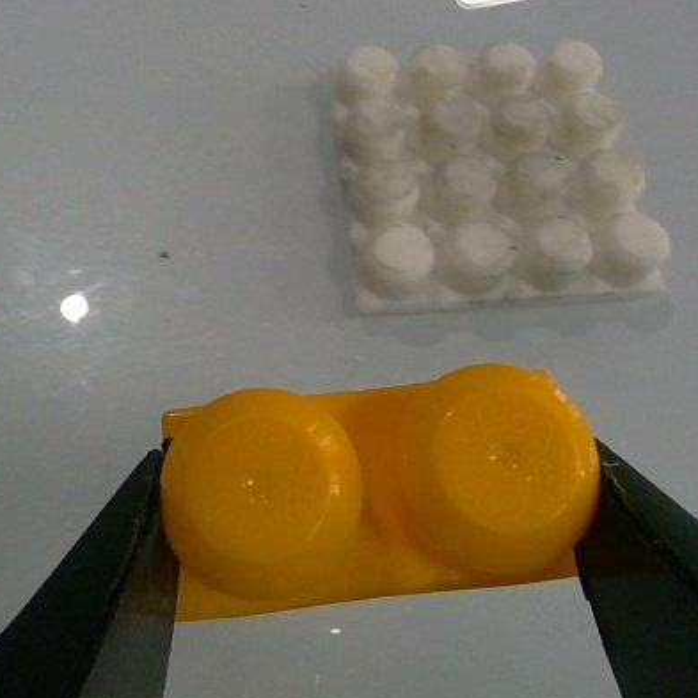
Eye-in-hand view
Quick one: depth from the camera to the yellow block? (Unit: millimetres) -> 86 millimeters
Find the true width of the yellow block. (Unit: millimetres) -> 27 millimeters
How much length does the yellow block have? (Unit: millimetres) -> 54 millimeters
